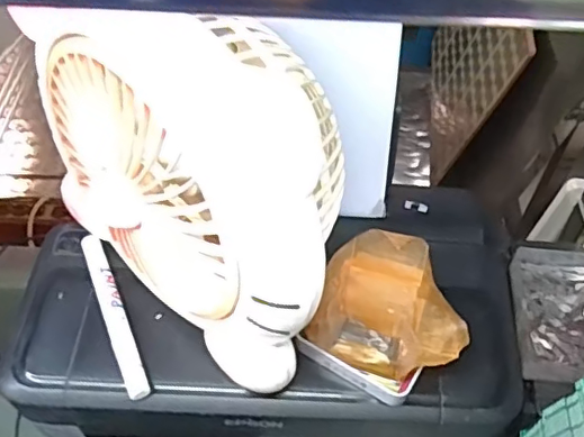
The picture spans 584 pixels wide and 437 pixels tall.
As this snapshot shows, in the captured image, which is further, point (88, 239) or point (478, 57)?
point (478, 57)

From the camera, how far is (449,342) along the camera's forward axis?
17.70 inches

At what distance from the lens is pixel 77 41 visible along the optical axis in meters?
0.364

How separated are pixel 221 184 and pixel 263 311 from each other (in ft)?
0.268

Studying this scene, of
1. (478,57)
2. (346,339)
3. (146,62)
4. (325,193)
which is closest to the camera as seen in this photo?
(146,62)

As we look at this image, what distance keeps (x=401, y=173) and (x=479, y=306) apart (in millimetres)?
907

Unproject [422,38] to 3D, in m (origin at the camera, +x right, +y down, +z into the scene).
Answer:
(0.383, -0.529, 1.809)

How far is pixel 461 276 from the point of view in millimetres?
519

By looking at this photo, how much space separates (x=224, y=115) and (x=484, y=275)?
0.295m

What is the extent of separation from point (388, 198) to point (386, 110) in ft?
0.282

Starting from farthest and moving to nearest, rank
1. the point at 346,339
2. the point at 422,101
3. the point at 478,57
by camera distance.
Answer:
1. the point at 422,101
2. the point at 478,57
3. the point at 346,339

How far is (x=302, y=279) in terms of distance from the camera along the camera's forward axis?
0.354 meters

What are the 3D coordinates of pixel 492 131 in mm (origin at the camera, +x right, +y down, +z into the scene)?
(396, -171, 1207)

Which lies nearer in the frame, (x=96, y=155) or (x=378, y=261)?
(x=96, y=155)

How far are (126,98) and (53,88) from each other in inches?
3.73

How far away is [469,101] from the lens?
128.3 cm

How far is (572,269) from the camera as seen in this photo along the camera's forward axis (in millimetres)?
532

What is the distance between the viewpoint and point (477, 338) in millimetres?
486

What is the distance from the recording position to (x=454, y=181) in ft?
4.241

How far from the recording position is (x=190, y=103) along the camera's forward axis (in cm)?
33.4

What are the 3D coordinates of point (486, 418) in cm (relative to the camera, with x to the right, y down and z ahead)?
(14.8, 15.2, 46.4)

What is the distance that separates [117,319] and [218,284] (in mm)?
144

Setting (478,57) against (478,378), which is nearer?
(478,378)
